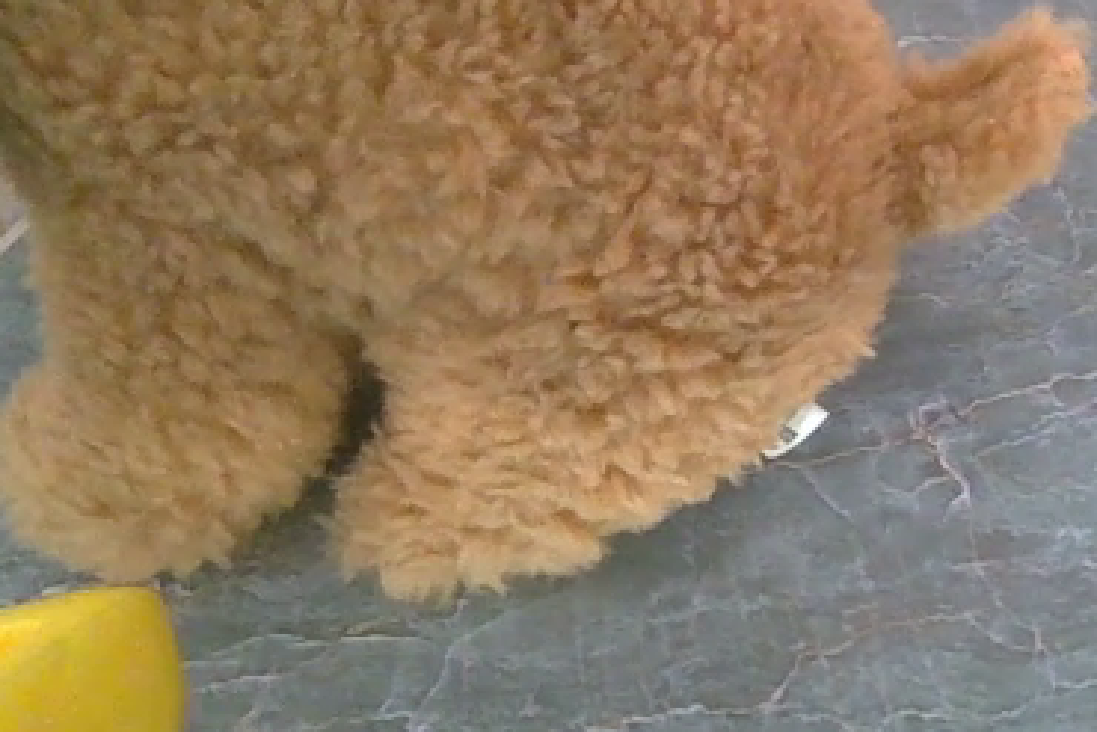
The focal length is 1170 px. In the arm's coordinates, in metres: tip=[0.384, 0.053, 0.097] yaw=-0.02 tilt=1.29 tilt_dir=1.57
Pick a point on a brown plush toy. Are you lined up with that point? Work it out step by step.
Brown plush toy: pixel (437, 158)
Going straight down, the gripper lands: below the image
Offset right in the image ~ -0.038 m
Offset up in the image ~ 0.073 m
Image right, in the arm's axes = (cos(yaw), sin(yaw)) = (cos(-0.02), sin(-0.02)) = (1.000, -0.020)
Image up, in the arm's axes = (-sin(yaw), cos(yaw)) = (0.020, 1.000)
Move = offset right * image right + offset up * image up = -0.038 * (1.000, -0.020) + 0.073 * (0.020, 1.000) = (-0.037, 0.074) m
New position = tip + move = (0.384, 0.053) + (-0.037, 0.074) = (0.347, 0.127) m
Length of the move = sqrt((-0.037)**2 + 0.074**2) = 0.083 m
Lined up (within 0.02 m)? 0.083 >= 0.02, so no
